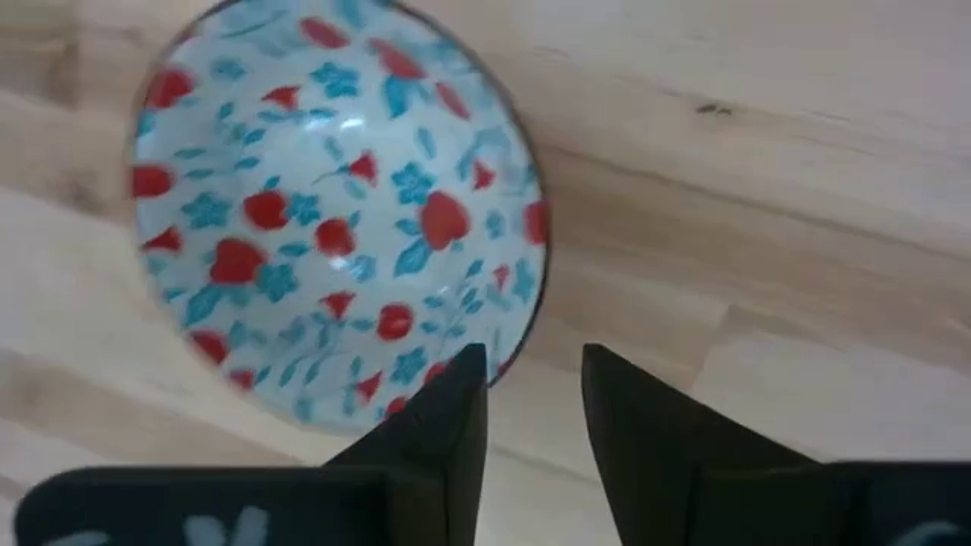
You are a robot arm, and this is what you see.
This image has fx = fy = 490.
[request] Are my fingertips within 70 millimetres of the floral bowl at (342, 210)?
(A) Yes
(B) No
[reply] B
